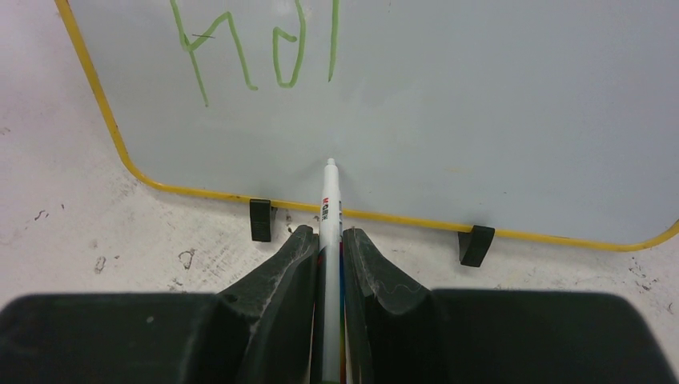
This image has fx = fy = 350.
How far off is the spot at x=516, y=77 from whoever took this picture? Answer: The camera is 6.4 inches from the spot at x=516, y=77.
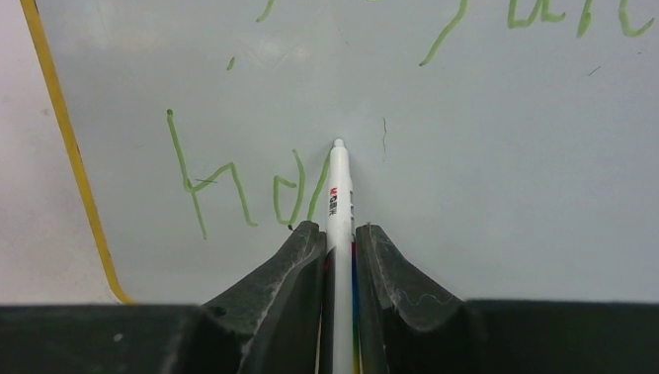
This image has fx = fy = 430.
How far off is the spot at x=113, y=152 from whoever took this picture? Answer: The camera is 8.6 inches from the spot at x=113, y=152.
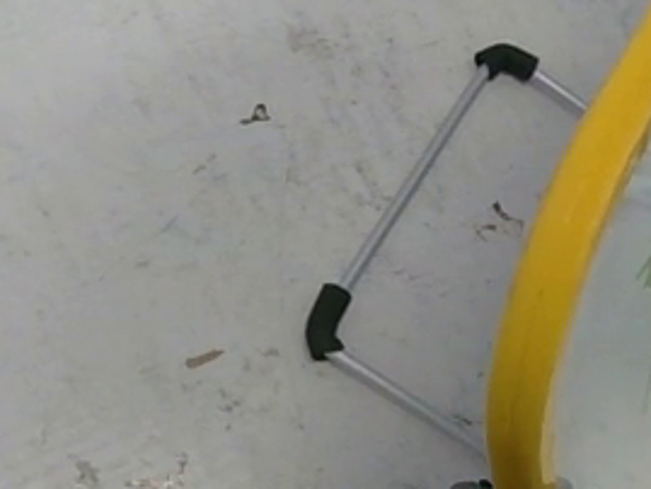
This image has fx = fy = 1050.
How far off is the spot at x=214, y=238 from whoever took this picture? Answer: The camera is 14.6 inches from the spot at x=214, y=238.
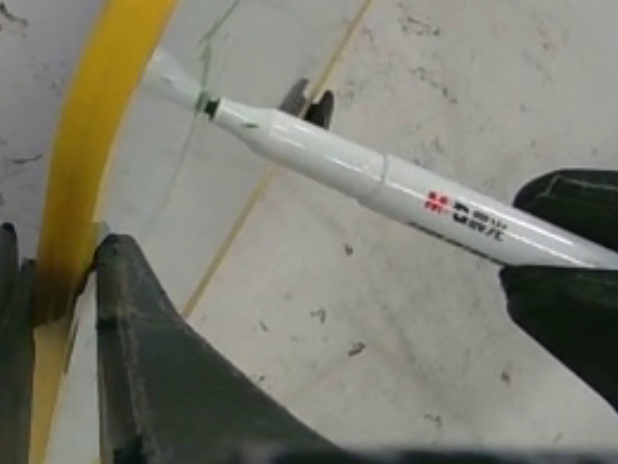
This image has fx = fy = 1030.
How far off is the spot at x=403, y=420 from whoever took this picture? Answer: The camera is 18.9 inches from the spot at x=403, y=420.
